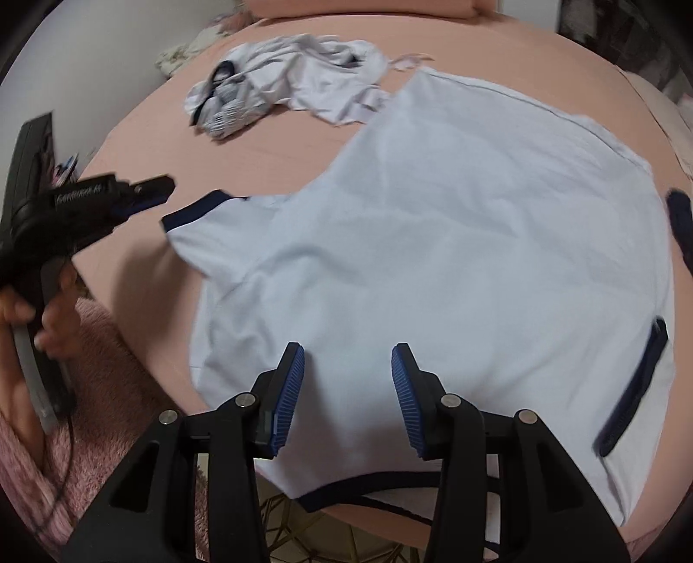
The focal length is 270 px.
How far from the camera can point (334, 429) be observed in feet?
0.428

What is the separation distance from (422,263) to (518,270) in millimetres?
67

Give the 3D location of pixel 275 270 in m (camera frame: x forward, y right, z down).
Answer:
(0.162, -0.044, -0.009)

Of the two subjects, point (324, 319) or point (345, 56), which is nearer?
point (324, 319)

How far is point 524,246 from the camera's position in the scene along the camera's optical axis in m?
0.153

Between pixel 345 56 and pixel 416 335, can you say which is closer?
pixel 416 335

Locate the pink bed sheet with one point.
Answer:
[269,147]

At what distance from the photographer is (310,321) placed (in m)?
0.149

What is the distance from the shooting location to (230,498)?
3.9cm

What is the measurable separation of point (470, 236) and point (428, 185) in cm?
4.9

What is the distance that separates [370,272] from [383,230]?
1.17 inches

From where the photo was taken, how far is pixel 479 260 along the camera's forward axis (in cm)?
15.3

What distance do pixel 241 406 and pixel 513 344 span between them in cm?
14.6

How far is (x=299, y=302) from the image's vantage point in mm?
155

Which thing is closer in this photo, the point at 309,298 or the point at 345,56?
the point at 309,298

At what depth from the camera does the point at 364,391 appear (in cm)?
13.5

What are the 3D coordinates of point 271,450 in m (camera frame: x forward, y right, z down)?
(0.059, -0.020, 0.044)

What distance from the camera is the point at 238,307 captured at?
15.6 cm

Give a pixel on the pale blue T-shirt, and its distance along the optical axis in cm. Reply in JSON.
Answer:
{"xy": [455, 242], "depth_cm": 15.8}
